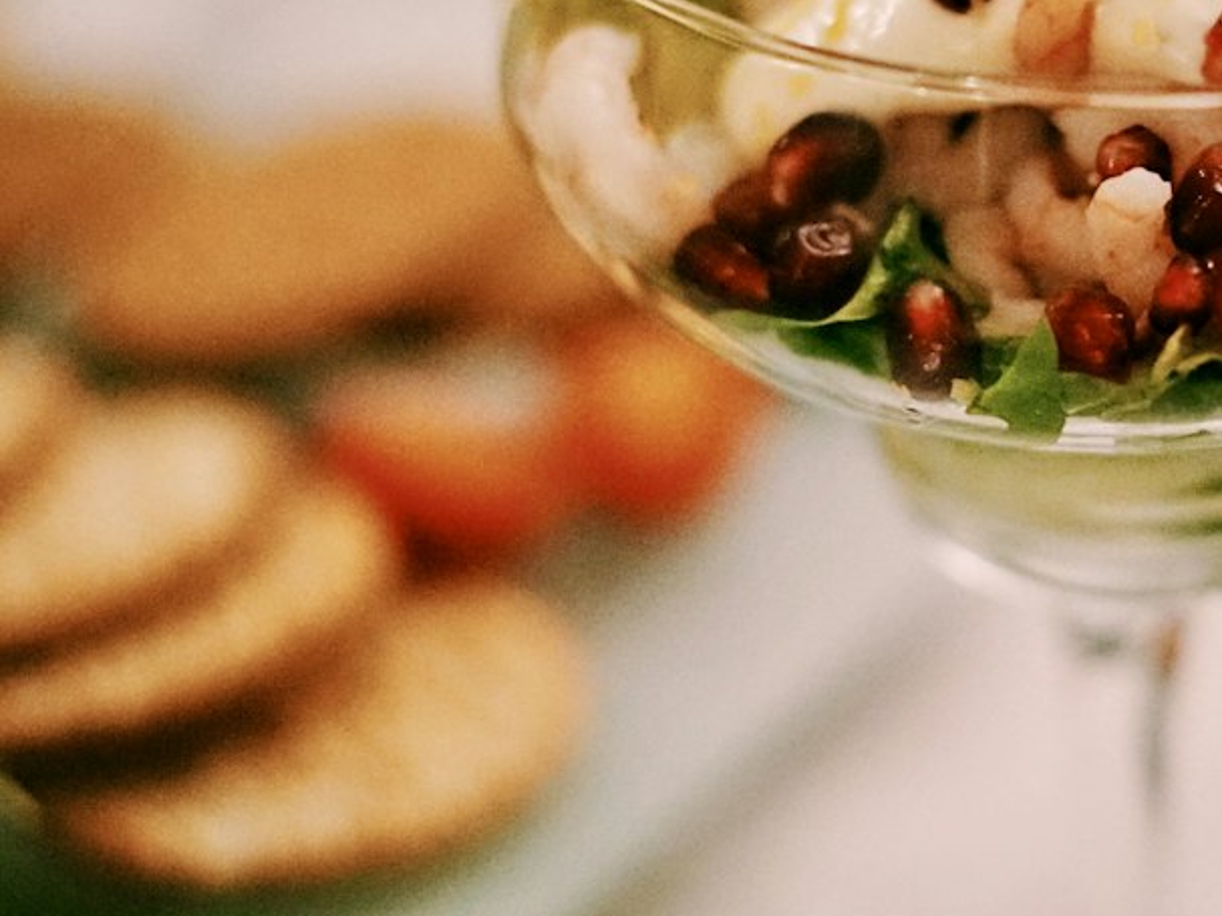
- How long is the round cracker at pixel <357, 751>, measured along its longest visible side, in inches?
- 2.0 in
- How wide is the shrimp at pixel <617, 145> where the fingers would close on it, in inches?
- 0.5 in
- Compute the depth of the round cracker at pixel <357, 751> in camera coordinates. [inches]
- 16.1 in
